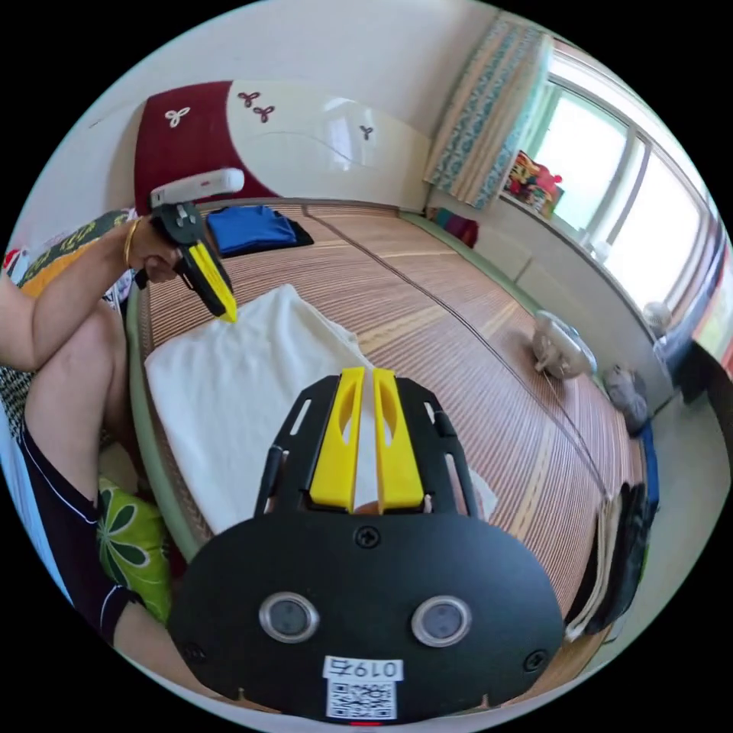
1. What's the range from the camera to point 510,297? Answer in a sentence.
Point 510,297 has a depth from the camera of 51.7 inches.
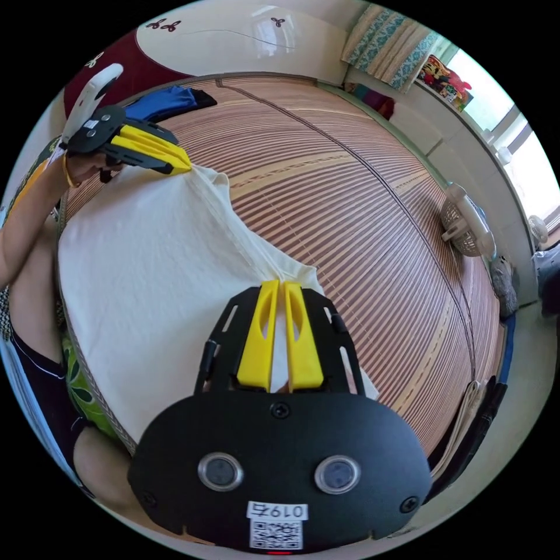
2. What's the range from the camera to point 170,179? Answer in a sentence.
Point 170,179 has a depth from the camera of 10.0 inches.
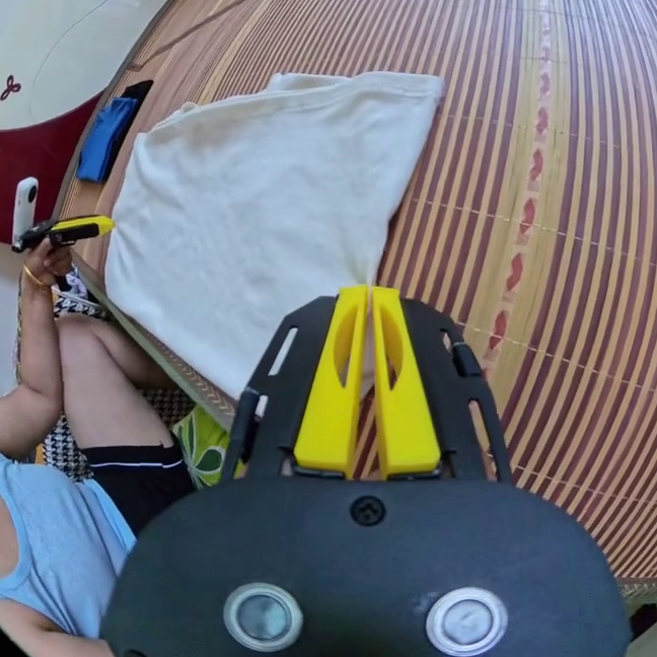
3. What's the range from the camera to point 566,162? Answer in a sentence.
Point 566,162 has a depth from the camera of 6.8 inches.
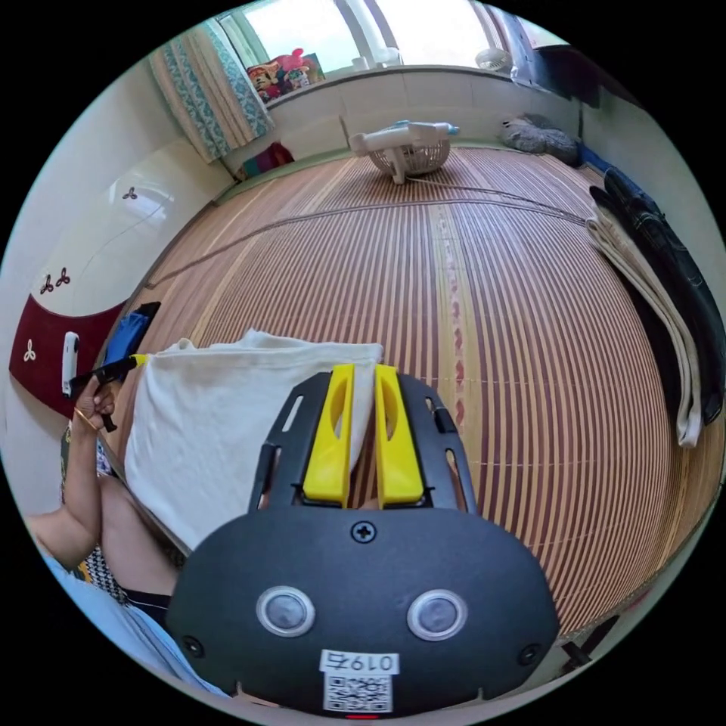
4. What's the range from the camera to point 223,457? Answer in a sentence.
Point 223,457 has a depth from the camera of 12.3 inches.
